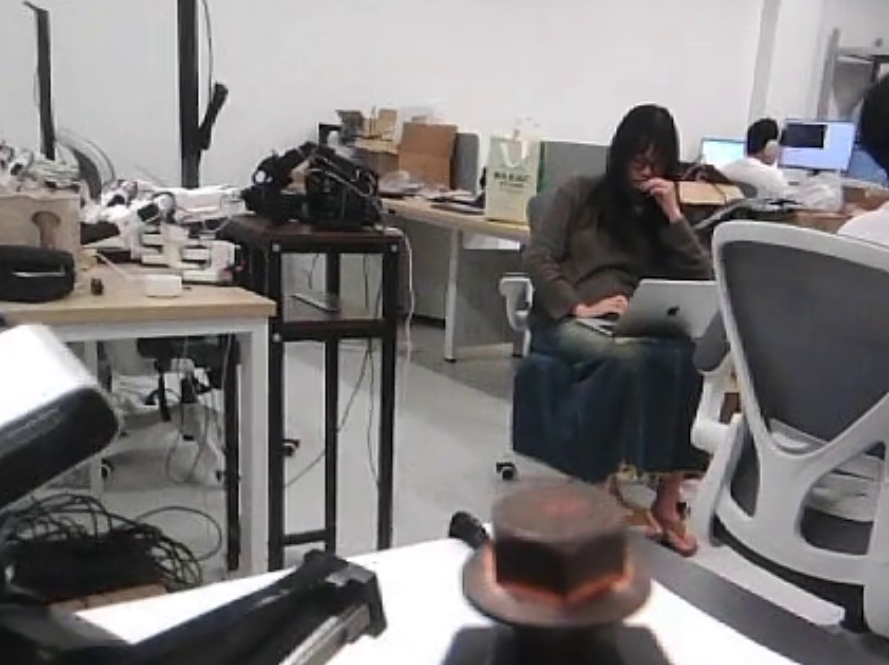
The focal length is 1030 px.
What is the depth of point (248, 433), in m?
2.14
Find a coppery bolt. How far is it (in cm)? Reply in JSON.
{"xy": [560, 539], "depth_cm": 10.6}
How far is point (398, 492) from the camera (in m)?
3.35
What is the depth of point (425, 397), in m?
4.57
